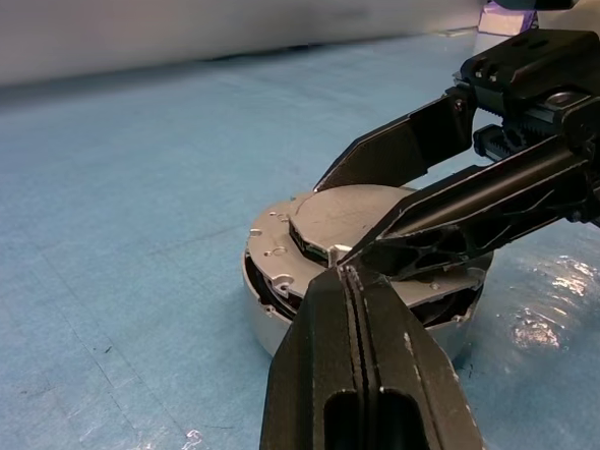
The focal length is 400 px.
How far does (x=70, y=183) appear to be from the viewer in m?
0.258

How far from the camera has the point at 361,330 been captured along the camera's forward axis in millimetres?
71

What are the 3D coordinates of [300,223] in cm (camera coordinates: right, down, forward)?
(0.0, 0.0, 14.1)

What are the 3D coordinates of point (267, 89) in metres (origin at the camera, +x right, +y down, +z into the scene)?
(-0.035, -0.148, 0.435)

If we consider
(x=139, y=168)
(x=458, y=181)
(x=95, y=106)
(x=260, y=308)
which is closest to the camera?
(x=458, y=181)

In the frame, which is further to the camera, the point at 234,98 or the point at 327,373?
the point at 234,98

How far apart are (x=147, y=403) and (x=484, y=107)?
0.535ft

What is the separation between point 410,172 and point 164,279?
123mm

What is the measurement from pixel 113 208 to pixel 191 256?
0.070 meters

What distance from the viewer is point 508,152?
0.147 m

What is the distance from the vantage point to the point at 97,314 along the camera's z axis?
0.557ft

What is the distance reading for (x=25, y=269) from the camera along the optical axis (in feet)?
0.628

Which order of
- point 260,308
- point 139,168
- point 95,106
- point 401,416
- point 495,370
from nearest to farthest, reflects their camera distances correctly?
1. point 401,416
2. point 260,308
3. point 495,370
4. point 139,168
5. point 95,106

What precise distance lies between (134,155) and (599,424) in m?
0.302

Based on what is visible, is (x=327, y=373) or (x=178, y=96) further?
(x=178, y=96)

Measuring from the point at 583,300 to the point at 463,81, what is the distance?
12.5 centimetres

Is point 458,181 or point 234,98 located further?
point 234,98

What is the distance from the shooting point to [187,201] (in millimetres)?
244

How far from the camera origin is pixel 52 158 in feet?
0.937

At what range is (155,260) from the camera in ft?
0.655

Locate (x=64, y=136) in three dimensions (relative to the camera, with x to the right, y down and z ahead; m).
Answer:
(-0.187, -0.070, 0.316)

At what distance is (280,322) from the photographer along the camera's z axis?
0.129 metres

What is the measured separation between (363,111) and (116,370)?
1.057 feet
